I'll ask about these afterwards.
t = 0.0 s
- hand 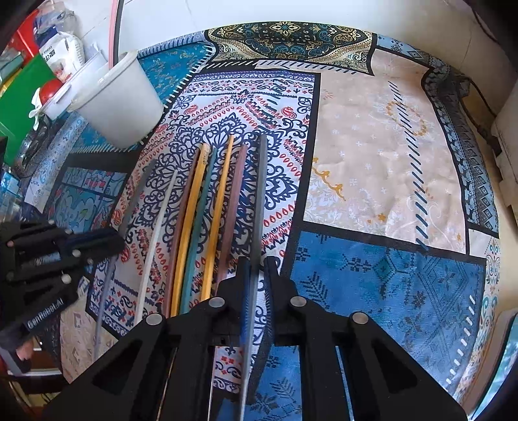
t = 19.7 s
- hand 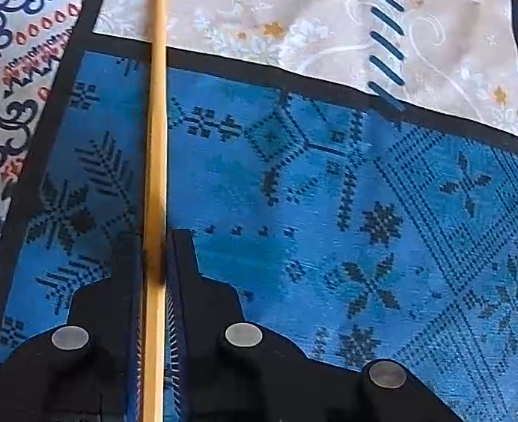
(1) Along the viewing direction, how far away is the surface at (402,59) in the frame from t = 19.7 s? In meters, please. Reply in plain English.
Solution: Relative to the camera, the surface at (402,59) in the frame from t = 19.7 s sits at a depth of 0.154 meters.
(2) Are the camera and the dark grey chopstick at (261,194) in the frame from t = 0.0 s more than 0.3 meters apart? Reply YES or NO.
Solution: NO.
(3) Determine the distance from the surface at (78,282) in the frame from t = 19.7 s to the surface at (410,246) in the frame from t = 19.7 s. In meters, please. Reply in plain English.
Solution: The 3D distance between the surface at (78,282) in the frame from t = 19.7 s and the surface at (410,246) in the frame from t = 19.7 s comes to 0.101 meters.
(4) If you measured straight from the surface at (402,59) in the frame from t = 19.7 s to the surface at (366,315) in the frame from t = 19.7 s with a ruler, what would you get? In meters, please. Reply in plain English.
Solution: A string stretched from the surface at (402,59) in the frame from t = 19.7 s to the surface at (366,315) in the frame from t = 19.7 s would measure 0.087 meters.
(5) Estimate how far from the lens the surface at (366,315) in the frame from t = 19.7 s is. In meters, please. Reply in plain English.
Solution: The estimated depth of the surface at (366,315) in the frame from t = 19.7 s from the camera is 0.137 meters.
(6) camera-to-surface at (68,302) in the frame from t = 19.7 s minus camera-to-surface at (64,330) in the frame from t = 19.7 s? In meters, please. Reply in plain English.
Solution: The depth gap between the surface at (64,330) in the frame from t = 19.7 s and the farther surface at (68,302) in the frame from t = 19.7 s is 0.045 meters.
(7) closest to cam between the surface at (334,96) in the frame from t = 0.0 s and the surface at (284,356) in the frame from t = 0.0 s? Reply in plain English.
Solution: From the camera's viewpoint, the closer of the surface at (334,96) in the frame from t = 0.0 s and the surface at (284,356) in the frame from t = 0.0 s is the surface at (284,356) in the frame from t = 0.0 s.
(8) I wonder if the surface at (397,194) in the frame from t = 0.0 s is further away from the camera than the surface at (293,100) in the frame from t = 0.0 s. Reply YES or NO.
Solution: NO.
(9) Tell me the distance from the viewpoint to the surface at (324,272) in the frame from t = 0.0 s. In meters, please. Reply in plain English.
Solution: The camera sees the surface at (324,272) in the frame from t = 0.0 s at a depth of 0.121 meters.
